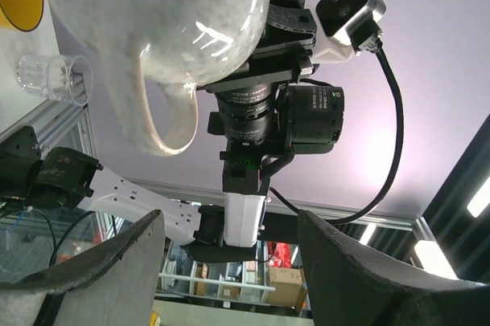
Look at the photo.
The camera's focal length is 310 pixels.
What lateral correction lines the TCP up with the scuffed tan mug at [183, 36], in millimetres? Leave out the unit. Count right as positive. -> -17
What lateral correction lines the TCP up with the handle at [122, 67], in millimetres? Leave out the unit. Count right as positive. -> -39
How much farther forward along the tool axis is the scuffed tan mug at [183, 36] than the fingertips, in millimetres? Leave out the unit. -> 34
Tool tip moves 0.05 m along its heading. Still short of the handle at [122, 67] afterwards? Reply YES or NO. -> NO
